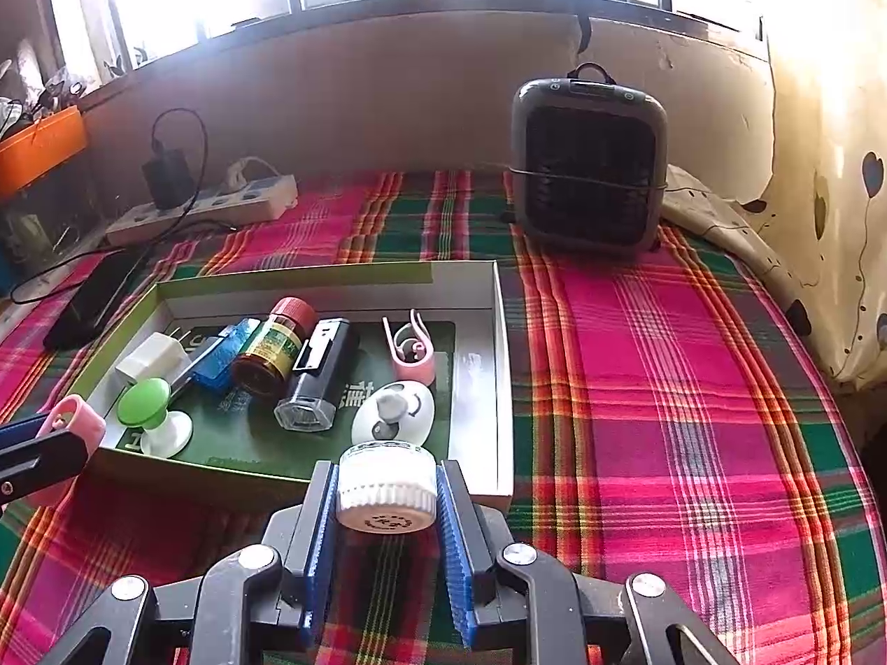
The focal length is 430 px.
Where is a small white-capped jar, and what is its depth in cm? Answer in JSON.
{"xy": [386, 496], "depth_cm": 10.2}
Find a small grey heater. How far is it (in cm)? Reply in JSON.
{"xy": [589, 170], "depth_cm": 25.6}
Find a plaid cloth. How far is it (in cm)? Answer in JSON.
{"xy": [666, 387], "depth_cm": 20.1}
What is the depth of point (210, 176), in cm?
51.8
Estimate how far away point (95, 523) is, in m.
0.184
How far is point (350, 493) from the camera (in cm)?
10.6
